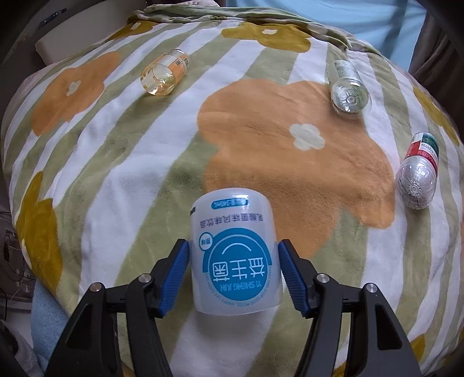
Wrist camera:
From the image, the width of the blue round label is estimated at 3.9 cm.
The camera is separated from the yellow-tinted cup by 20.2 cm.
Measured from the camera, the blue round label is 9.4 cm away.
